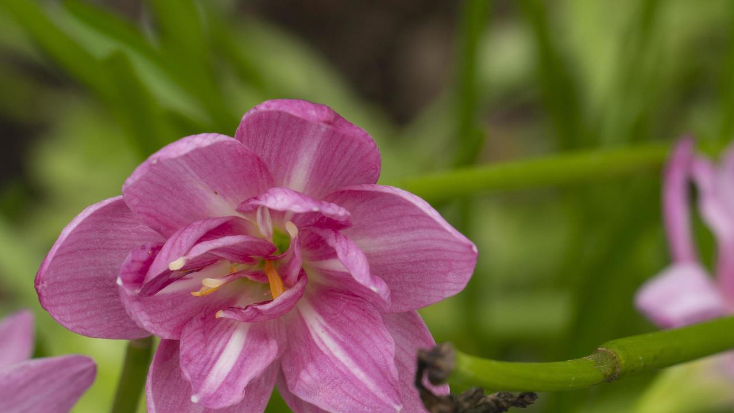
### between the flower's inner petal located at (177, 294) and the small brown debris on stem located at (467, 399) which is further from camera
the flower's inner petal

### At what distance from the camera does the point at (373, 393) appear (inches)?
6.3 inches

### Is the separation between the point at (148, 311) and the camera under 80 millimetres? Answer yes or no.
no

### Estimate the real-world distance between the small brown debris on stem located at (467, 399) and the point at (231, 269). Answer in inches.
1.9 inches

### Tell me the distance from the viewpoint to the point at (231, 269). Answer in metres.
0.175 metres

